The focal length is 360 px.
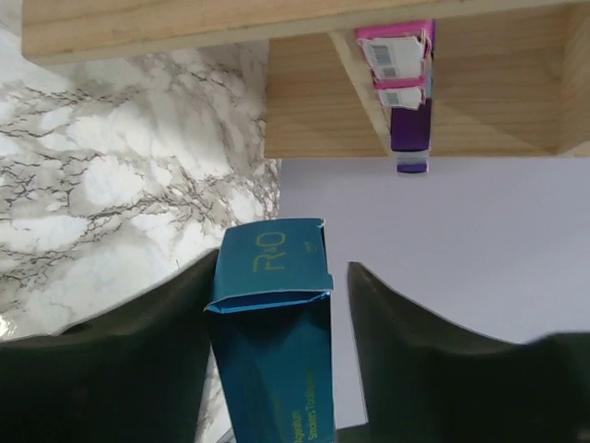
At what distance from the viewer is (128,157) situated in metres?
0.321

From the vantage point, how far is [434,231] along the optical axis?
24.82 inches

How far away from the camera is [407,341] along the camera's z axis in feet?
0.233

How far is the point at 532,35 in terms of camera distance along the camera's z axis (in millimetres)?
471

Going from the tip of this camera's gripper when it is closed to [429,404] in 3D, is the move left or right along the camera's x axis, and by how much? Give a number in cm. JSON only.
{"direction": "right", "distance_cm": 2.8}

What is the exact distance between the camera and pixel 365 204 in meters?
0.665

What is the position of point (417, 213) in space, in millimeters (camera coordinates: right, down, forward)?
(212, -22, 639)

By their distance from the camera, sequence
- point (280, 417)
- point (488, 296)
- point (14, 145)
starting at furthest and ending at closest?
point (488, 296) > point (14, 145) > point (280, 417)

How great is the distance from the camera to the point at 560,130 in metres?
0.452

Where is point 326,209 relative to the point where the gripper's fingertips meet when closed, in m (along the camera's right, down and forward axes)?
(0.062, -0.051, 0.537)

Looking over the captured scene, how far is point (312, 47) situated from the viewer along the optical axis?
0.571m

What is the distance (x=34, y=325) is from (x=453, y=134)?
51.7cm

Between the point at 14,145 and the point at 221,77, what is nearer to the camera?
the point at 14,145

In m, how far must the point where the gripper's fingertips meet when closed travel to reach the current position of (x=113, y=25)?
0.180

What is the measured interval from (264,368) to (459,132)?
0.482m

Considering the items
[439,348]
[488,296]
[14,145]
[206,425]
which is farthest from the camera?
[488,296]

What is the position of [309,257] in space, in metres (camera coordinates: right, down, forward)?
(0.004, 0.011, 0.127)

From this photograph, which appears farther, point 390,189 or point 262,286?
point 390,189

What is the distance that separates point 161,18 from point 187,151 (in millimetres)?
212

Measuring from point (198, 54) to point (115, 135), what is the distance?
16.4cm

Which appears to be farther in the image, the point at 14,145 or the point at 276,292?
the point at 14,145

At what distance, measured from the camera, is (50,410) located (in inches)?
2.06

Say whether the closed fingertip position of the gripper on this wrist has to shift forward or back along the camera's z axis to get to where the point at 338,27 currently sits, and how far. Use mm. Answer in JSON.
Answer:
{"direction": "forward", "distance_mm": 25}

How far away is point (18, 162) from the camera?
233 mm

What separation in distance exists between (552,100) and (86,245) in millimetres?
559

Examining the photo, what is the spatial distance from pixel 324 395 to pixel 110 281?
0.248m

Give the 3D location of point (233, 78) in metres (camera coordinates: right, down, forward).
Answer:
(-0.087, -0.200, 0.491)
